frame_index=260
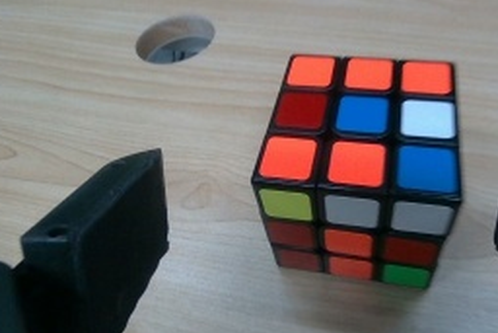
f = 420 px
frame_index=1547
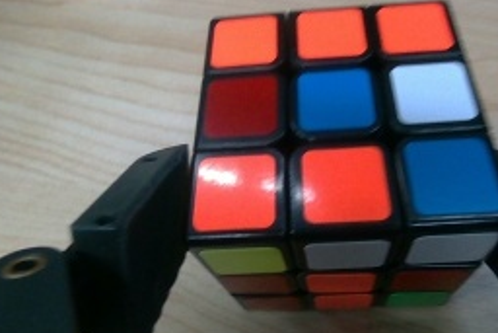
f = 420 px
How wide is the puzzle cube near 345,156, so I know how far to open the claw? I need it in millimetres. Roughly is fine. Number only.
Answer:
51
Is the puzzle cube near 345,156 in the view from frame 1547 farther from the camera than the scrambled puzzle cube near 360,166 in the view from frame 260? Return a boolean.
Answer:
false
